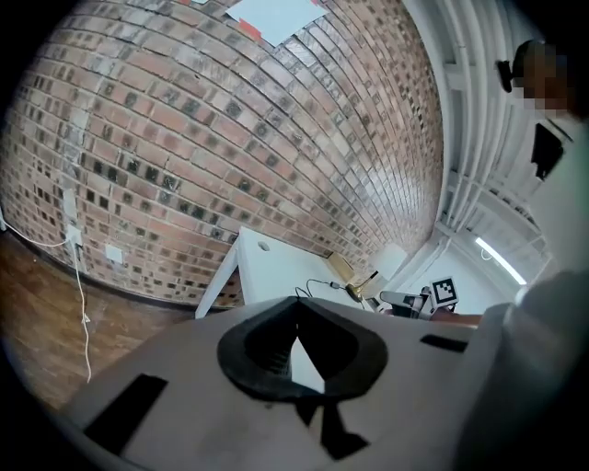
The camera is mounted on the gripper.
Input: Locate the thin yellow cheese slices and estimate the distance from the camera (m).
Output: I don't see any thin yellow cheese slices in this image.
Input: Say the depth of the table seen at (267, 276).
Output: 0.422 metres, roughly.
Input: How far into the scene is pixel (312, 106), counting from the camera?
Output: 0.388 metres from the camera.
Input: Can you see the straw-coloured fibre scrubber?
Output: no
